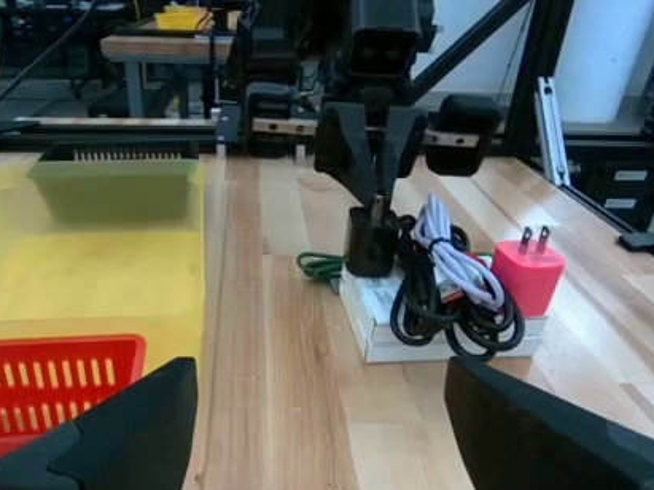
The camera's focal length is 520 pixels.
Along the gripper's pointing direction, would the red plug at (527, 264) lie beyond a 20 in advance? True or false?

false

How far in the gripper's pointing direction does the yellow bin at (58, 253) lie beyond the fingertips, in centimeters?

Around 34.5 cm to go.

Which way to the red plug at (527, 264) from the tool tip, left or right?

Easy: right.

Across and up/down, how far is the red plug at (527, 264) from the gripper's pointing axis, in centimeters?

To line the gripper up with the red plug at (527, 264) in its own frame, it should move 13.8 cm to the right and 3.5 cm down.

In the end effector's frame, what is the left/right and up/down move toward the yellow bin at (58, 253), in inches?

Move 8.2 in to the left and 2.7 in down.

